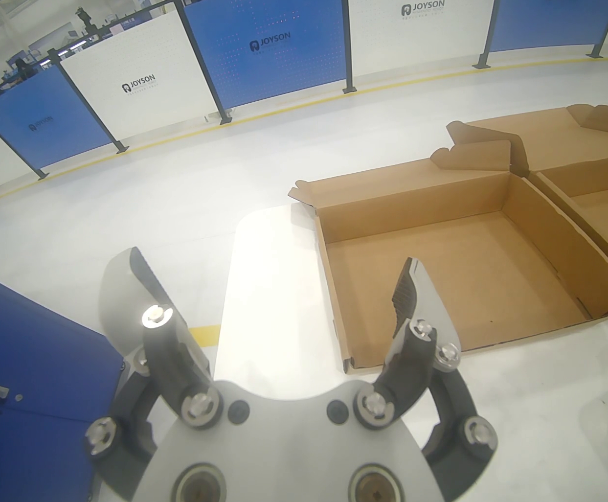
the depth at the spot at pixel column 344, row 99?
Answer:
2.55 metres
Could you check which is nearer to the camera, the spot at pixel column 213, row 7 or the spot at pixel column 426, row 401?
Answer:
The spot at pixel column 426, row 401
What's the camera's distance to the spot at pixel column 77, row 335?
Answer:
0.79 metres
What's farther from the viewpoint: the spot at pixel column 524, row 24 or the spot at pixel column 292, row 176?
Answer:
The spot at pixel column 524, row 24
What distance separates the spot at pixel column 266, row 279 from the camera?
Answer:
0.39 metres
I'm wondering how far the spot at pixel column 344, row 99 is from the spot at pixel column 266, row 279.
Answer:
2.81 metres
